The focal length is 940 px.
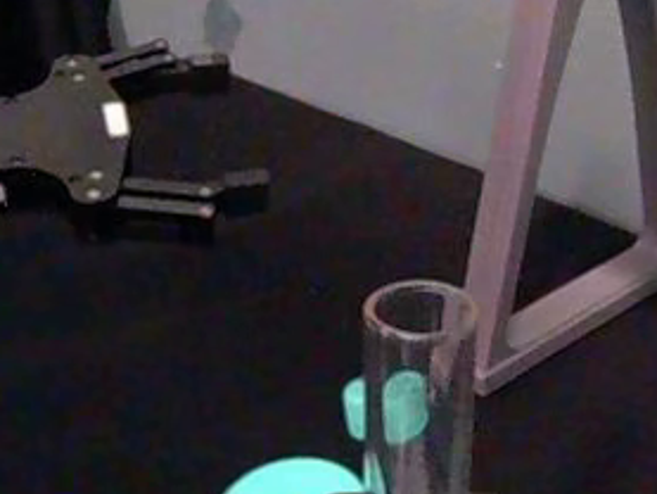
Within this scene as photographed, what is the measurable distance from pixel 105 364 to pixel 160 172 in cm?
23.4

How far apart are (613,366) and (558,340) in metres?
0.03

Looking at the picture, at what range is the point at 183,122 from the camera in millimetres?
745

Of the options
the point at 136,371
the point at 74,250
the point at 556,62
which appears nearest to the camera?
the point at 556,62

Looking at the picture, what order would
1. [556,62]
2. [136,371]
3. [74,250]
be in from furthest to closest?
[74,250]
[136,371]
[556,62]

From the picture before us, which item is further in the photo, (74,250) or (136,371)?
(74,250)

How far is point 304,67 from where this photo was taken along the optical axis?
0.76 metres

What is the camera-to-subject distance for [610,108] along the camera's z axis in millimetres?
528

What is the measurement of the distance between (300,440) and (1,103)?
18.6 centimetres

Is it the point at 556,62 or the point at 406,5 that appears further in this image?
the point at 406,5

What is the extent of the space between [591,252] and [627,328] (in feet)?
0.26

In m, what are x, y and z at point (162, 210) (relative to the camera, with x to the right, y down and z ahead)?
(-0.062, -0.014, 0.353)

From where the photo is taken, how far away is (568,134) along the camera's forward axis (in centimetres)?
56.1

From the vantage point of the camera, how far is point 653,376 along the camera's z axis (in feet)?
1.39

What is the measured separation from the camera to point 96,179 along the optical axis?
0.36m

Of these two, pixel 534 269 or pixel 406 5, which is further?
pixel 406 5

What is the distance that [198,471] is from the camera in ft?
1.27

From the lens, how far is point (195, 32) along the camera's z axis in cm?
87.2

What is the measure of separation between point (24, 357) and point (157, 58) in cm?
16.8

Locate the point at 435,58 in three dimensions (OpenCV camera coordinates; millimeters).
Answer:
(73, -128, 631)

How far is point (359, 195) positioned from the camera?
1.999 feet

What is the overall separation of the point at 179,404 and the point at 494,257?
157 millimetres

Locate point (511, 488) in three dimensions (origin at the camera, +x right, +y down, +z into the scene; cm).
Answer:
(7.3, 9.6, 37.0)
